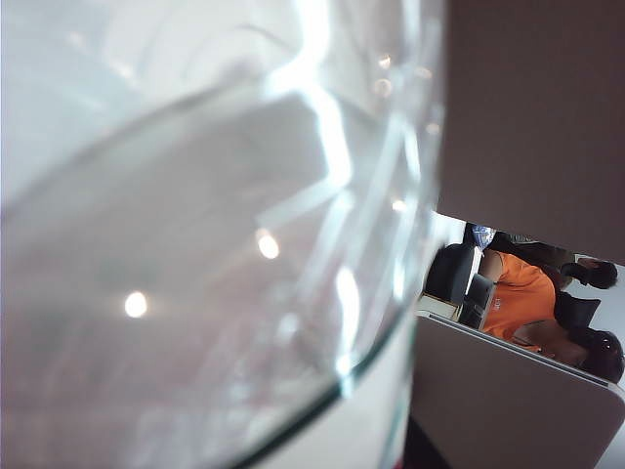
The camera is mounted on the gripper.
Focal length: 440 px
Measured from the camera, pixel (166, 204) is 24 cm away.
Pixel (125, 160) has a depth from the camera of 22 cm.
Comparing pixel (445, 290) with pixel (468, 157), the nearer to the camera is pixel (468, 157).
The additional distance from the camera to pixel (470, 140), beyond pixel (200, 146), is 26 cm.
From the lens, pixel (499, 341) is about 67 cm away.
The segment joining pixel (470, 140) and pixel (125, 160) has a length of 41 cm.
